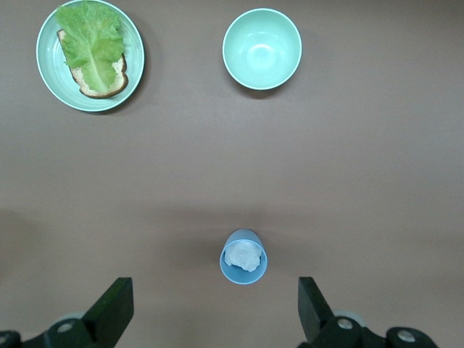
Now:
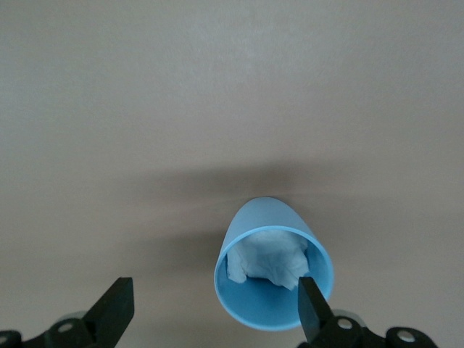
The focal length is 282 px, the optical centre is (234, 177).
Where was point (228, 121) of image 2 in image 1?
[235, 189]
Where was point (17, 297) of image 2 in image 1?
[105, 260]
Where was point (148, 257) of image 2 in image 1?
[181, 249]
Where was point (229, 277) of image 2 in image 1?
[224, 261]
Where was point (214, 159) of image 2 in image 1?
[225, 206]
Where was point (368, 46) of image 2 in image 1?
[303, 168]
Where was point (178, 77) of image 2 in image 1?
[216, 166]
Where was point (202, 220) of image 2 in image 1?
[213, 235]
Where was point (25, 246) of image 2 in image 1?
[118, 233]
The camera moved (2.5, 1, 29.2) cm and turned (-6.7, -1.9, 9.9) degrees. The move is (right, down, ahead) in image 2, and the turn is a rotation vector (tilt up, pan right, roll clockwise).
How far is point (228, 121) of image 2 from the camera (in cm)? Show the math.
Match in image 1: (235, 189)
Lens distortion: small
Corrected for the turn = (235, 189) rotated by (6.7, 1.9, -9.9) degrees = (244, 155)
Shift in y = 155 − 121 = 34 px
Pixels from centre = 155 − 177 = -22 px
Depth = (focal length × move down − pixels from centre × move ahead) / shift = (282 × 1 − (-22) × 29.2) / 34 = (282 − (-642.4)) / 34 = 924.4 / 34 = 27.2 cm
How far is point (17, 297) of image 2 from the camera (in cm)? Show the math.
Match in image 1: (105, 260)
Lens distortion: small
Corrected for the turn = (105, 260) rotated by (6.7, 1.9, -9.9) degrees = (132, 244)
Shift in x = 132 − 17 = 115 px
Pixels from centre = 132 − 234 = -102 px
Depth = (focal length × move right − pixels from centre × move ahead) / shift = (282 × 2.5 − (-102) × 29.2) / 115 = (705 − (-2978.4)) / 115 = 3683.4 / 115 = 32.0 cm
